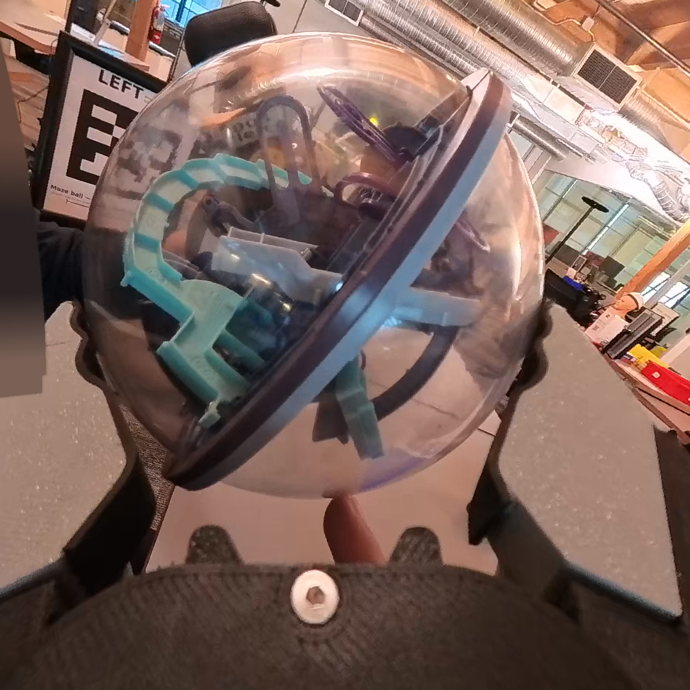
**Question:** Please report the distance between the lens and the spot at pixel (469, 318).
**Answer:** The depth is 10.2 centimeters.

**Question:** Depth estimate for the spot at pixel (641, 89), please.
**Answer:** 454.0 centimeters from the camera.

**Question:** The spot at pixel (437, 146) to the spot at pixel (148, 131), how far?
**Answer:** roughly 7.9 centimeters

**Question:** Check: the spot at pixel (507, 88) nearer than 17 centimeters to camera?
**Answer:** Yes

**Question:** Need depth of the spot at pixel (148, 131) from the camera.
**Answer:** The depth is 10.5 centimeters.

